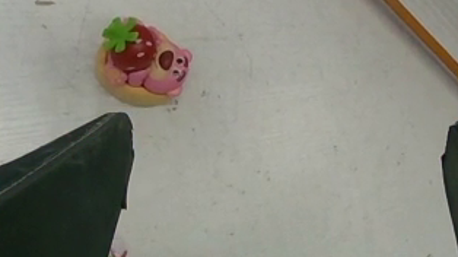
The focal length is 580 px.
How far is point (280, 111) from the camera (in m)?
0.464
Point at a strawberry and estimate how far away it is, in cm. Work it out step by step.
Position in the image: (130, 40)
Edges: (126, 19), (132, 72)
Size in pixels = sqrt((132 - 126)^2 + (72 - 19)^2) = 53 px
Actual size: about 3.3 cm
Distance = focal length * actual size / size in pixels = 580 * 3.3 / 53 = 36.1 cm
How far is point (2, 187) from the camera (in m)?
0.093
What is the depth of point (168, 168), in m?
0.405
